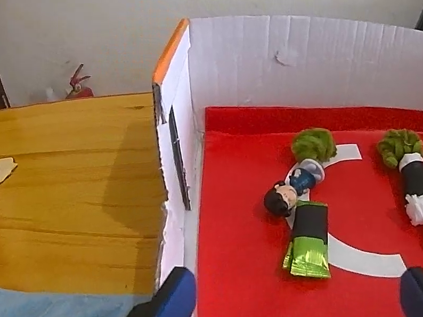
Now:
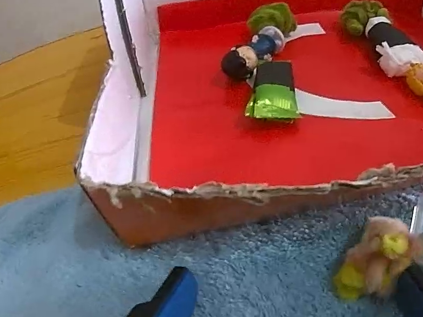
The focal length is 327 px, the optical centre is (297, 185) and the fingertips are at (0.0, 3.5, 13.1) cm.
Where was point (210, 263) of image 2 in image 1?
out of view
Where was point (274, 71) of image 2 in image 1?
[311, 218]
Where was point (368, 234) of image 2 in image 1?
out of view
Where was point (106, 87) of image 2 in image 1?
[165, 242]
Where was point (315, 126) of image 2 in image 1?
[341, 280]
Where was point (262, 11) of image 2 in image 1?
[306, 137]
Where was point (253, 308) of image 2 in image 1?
out of view
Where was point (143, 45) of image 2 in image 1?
[189, 149]
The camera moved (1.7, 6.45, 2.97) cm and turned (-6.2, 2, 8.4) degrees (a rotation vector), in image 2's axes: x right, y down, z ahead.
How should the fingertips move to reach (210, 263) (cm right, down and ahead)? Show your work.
Match in image 1: out of view, so can't triangulate
Estimated depth ≈ 12.2 cm
Right of the camera ≈ -3.4 cm
Down from the camera ≈ 3.1 cm
From the fingertips = (right, down, depth) - fingertips = (-3.4, 3.1, 12.2) - (0.0, 3.5, 13.1) = (-3.4, -0.4, -0.9) cm
Would closing now pinch that exact spot? maybe
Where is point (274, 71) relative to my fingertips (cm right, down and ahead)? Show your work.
Match in image 1: (311, 218)
Lens distortion: small
With the camera's turn undone = (311, 218) rotated by (6.2, -2, -8.4) degrees = (302, 181)
Parallax in y = 181 - 71 = 110 px
Pixels from centre = 181 - 185 = -4 px
Depth = (focal length × move down - pixels from centre × move ahead) / parallax = (327 × 6.45 - (-4) × 2.97) / 110 = (2109.15 - (-11.88)) / 110 = 2121.03 / 110 = 19.3 cm
Right of the camera ≈ -1.5 cm
Down from the camera ≈ -7.0 cm
From the fingertips = (right, down, depth) - fingertips = (-1.5, -7.0, 19.3) - (0.0, 3.5, 13.1) = (-1.5, -10.5, 6.2) cm
Would closing now pinch that exact spot? no
